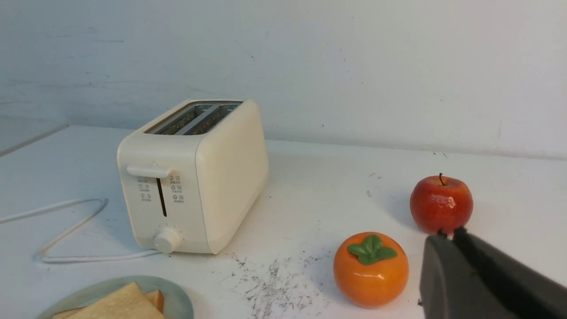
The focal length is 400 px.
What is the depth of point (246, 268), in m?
0.529
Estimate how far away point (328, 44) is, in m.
0.783
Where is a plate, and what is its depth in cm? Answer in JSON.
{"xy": [178, 307], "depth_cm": 46.6}
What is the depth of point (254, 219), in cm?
63.7
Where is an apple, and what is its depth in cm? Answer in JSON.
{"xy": [441, 196], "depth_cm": 51.5}
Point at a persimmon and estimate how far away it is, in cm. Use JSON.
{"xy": [370, 265], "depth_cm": 42.7}
